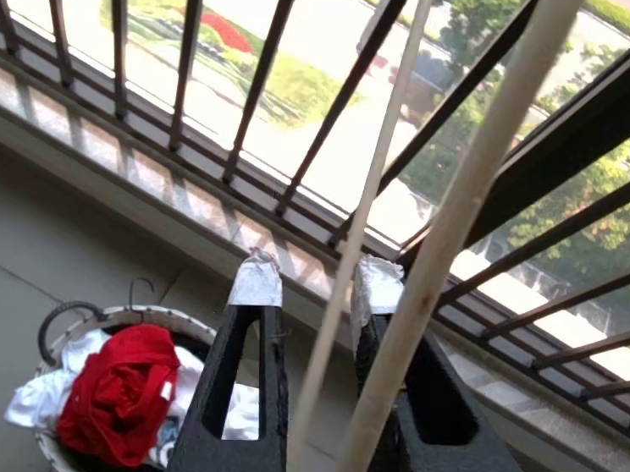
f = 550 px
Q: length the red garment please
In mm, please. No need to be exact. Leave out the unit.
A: 218
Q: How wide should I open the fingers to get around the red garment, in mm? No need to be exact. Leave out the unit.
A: 145
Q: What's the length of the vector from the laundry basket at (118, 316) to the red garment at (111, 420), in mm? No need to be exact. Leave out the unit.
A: 216
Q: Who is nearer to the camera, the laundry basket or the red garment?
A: red garment
